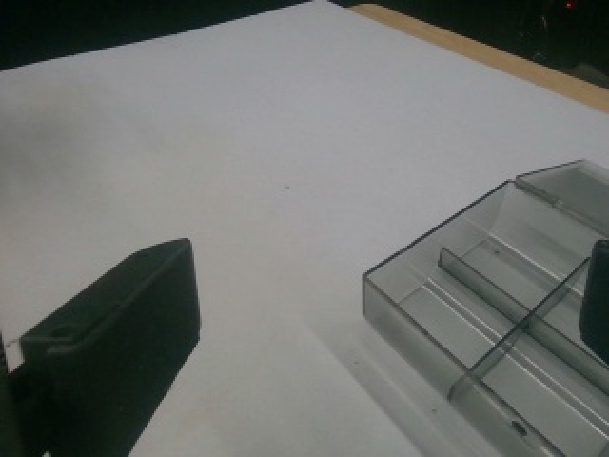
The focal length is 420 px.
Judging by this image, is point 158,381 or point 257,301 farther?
point 257,301

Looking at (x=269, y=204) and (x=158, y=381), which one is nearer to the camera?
(x=158, y=381)

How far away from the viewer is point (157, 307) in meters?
0.075

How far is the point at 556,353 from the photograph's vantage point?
204mm

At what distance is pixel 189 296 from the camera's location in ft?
0.280

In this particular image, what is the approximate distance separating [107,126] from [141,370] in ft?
1.294

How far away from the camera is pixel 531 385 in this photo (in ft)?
0.647

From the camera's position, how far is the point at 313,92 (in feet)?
1.455

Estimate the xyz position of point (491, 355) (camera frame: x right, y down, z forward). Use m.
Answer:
(0.090, 0.061, 0.190)

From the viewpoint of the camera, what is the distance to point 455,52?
50.2cm

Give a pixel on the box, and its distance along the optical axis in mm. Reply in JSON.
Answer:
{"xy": [510, 286], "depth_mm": 242}

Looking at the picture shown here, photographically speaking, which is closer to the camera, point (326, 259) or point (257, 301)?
point (257, 301)

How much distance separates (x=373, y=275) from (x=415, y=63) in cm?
37.0

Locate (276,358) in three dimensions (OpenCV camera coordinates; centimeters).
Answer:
(-1.4, 6.9, 22.2)

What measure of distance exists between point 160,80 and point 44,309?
312 mm

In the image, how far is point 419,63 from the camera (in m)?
0.484

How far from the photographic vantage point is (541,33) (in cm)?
172.1

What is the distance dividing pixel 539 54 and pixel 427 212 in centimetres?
195.0
